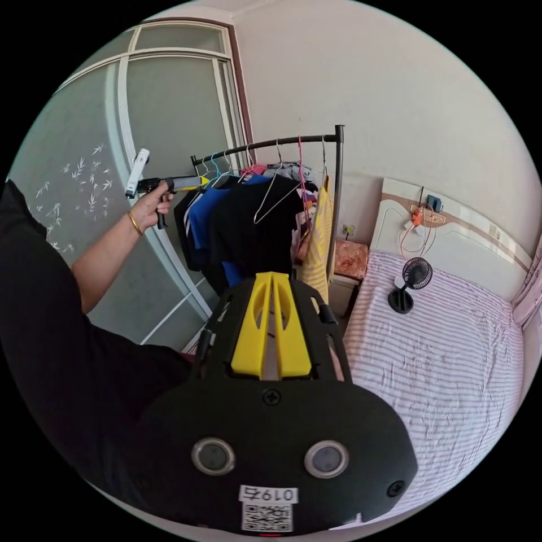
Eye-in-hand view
Q1. What's the z-distance of the spot at [342, 317] from the camera? No need to be exact.
A1. 62 in

Q2. Estimate how far the spot at [342, 317] lies from the spot at [192, 241] in the physical scene. No need to be exact.
A2. 61 in

Q3. how far away is the spot at [192, 241] from the camera in this shot
No need to be exact.
A3. 29 in

Q4. Which is closer: the spot at [252, 134], the spot at [380, 326]?
A4. the spot at [380, 326]

Q5. How far would I have to move to get from the spot at [187, 289] to the spot at [379, 342] in a straight line? No need to be exact.
A5. 63 in

Q6. How long would a straight line from the spot at [406, 205] to the spot at [380, 326] be? No need to be exact.
A6. 40 in

Q7. What's the camera's distance to the spot at [406, 205]? No need to be exact.
A7. 39 in

